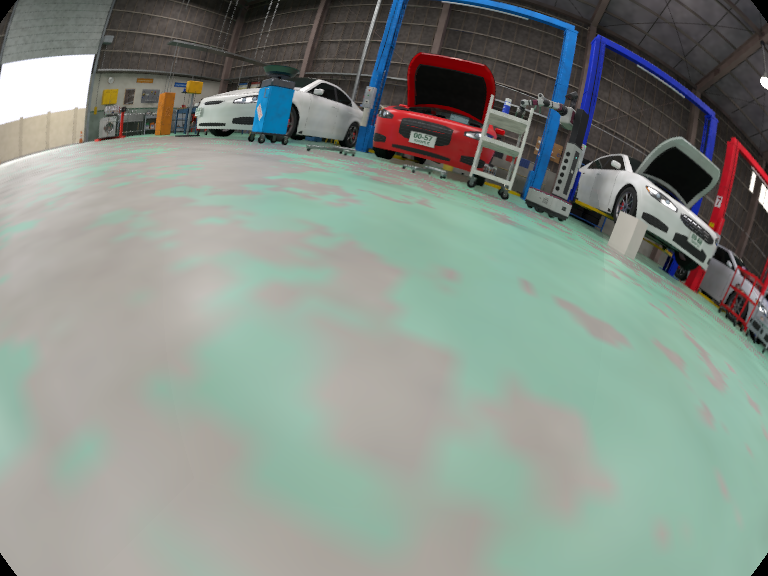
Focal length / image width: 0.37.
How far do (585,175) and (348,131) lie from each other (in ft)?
17.98

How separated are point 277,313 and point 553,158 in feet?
32.50

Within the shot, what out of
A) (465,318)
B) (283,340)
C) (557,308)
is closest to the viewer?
(283,340)

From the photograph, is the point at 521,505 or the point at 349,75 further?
the point at 349,75

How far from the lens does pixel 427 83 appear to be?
3507mm

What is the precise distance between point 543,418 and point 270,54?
1464.2 cm

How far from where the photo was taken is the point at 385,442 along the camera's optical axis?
0.16 m

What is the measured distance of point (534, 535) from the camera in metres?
0.10

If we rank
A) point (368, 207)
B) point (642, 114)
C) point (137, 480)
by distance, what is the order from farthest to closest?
point (642, 114) → point (368, 207) → point (137, 480)

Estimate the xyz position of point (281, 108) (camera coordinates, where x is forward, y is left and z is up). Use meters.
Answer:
(2.754, 1.234, 2.161)

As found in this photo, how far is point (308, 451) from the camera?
0.460 ft

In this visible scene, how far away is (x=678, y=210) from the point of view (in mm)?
2045

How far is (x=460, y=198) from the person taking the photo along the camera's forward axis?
144.8 cm

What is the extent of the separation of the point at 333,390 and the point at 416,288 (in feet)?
0.65

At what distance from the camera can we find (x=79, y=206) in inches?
13.79

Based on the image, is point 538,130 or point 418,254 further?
point 538,130

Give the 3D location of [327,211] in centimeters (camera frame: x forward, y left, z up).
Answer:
(58.8, 12.3, 16.6)

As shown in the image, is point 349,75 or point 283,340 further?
point 349,75

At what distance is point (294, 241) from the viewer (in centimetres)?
40.3

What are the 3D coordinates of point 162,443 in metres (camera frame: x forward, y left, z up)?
(0.109, 0.128, -0.090)

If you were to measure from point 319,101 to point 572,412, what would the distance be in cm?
567.7

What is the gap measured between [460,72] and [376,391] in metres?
4.40

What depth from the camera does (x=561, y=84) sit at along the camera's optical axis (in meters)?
3.51
